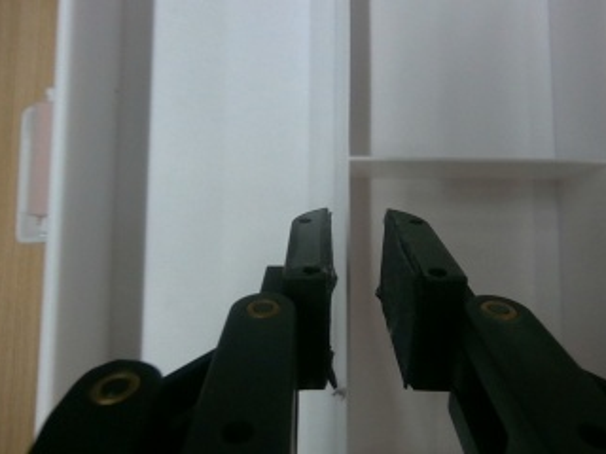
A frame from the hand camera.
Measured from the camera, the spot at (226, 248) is 5.3 in away.
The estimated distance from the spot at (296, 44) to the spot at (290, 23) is 0.3 in.
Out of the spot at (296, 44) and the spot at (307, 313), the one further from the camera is the spot at (296, 44).
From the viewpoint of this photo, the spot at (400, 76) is 5.6 in away.
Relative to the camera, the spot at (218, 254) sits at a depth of 5.3 in.
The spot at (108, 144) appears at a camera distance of 5.2 in.
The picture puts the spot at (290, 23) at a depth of 5.7 in.
